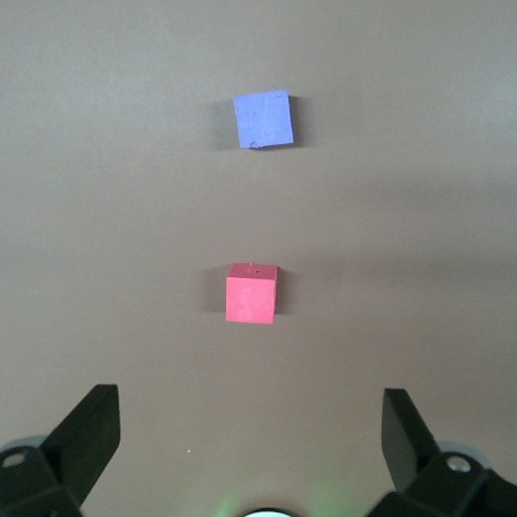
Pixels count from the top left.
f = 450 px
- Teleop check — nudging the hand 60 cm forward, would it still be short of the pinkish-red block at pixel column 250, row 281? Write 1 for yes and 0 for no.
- 0
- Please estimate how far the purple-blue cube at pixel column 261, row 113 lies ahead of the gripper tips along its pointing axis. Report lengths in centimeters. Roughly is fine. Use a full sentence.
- Along the gripper's pointing direction, the purple-blue cube at pixel column 261, row 113 lies ahead of the fingertips by 36 cm.
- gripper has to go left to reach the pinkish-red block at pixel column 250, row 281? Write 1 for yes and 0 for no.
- 1
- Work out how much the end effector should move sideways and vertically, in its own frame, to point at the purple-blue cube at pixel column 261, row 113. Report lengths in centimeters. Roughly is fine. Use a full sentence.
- The gripper should go 1 cm to the left and 18 cm up.
